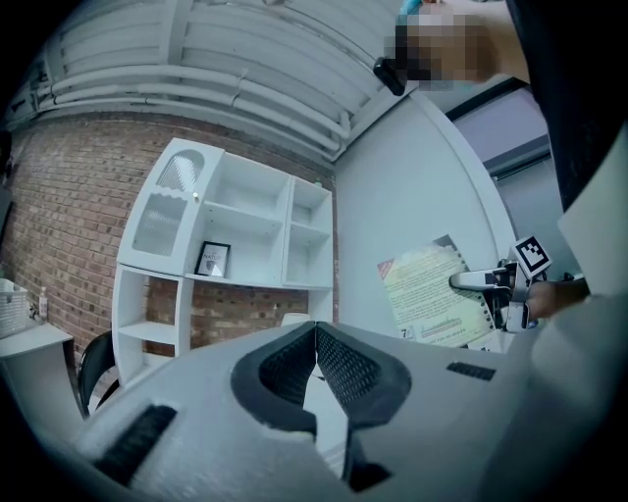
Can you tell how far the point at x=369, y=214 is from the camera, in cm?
roughly 107.6 cm
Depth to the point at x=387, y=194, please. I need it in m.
roughly 0.962 m
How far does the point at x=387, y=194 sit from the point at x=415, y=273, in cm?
roughly 88.9 cm
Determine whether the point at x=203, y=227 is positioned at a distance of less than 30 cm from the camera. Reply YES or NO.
NO
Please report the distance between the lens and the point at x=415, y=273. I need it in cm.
roughly 26.2 cm
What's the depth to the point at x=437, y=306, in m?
roughly 0.211 m
